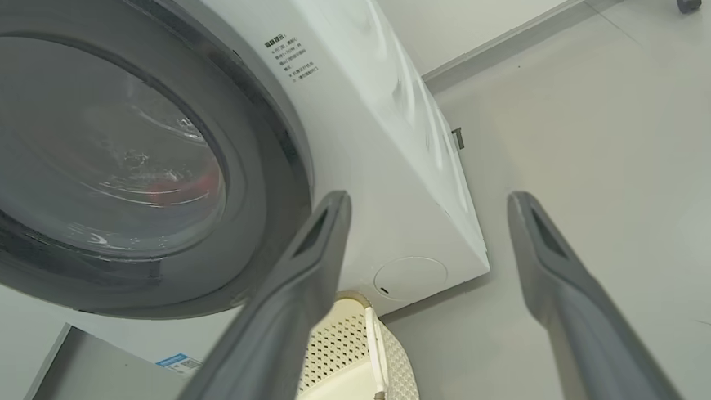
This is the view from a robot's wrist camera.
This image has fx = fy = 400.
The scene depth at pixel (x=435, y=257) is 0.555 meters.
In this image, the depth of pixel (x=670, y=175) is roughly 0.524 meters.
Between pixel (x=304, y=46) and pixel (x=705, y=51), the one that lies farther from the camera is pixel (x=705, y=51).
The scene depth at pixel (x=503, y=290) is 0.576 meters.
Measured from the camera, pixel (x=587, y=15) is 0.936 meters away.
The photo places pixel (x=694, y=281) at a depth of 0.419 meters.
